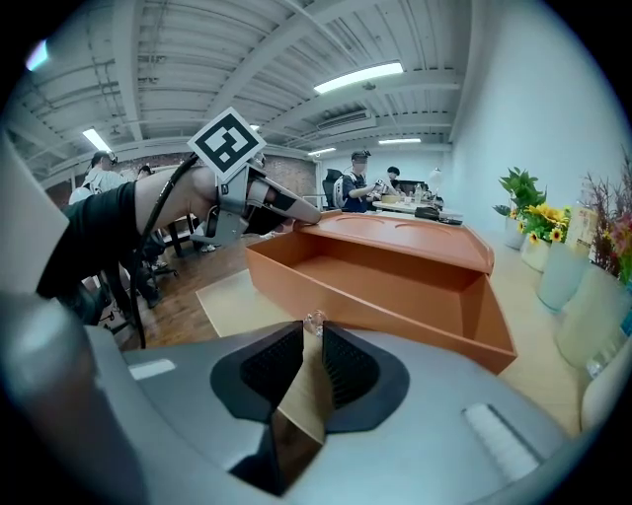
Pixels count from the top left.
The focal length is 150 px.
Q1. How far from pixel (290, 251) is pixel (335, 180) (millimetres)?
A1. 2285 mm

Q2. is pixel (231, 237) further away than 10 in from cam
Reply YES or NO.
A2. NO

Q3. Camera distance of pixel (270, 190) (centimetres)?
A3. 17.3 cm

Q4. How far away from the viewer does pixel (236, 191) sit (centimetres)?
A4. 14.6 cm

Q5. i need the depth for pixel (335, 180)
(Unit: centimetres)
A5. 219.1 cm

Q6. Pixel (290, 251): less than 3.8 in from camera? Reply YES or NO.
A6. NO

